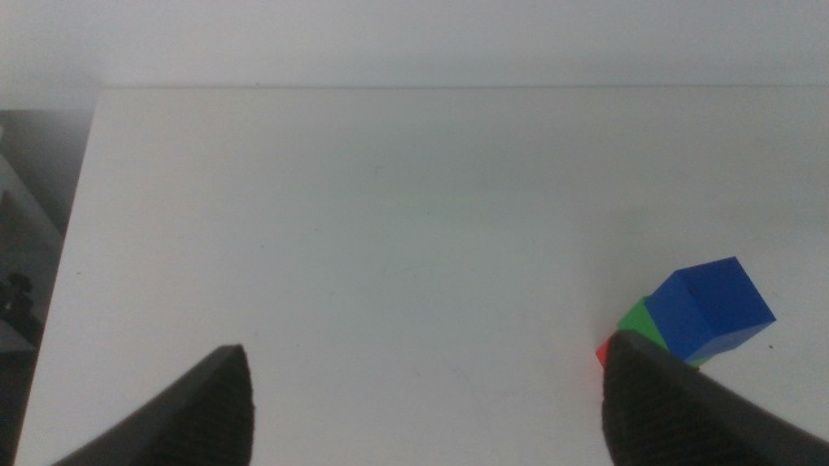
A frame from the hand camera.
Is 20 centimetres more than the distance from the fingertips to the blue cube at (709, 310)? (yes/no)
no
